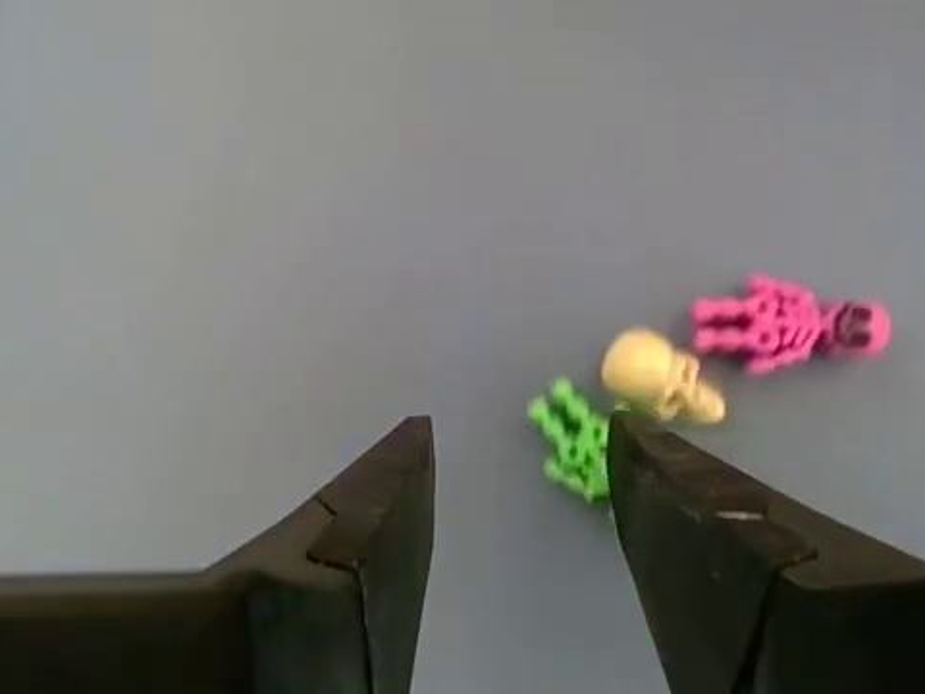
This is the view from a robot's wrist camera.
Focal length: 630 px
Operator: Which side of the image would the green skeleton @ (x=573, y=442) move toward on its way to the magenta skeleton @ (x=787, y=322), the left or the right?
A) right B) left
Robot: A
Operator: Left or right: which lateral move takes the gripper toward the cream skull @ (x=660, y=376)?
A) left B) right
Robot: B
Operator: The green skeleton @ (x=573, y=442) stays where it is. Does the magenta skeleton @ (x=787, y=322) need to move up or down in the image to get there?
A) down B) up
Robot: A
